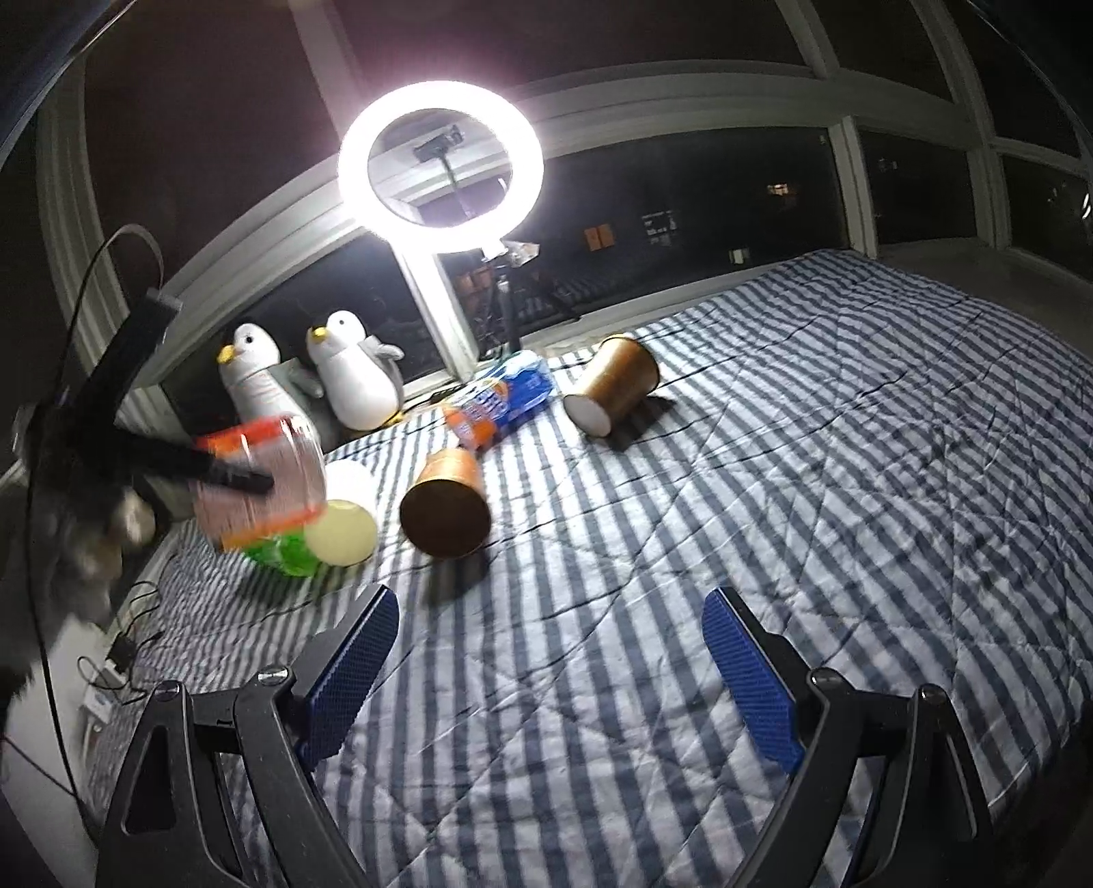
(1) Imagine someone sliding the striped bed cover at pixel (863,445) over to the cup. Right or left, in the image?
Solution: left
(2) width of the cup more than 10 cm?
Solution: no
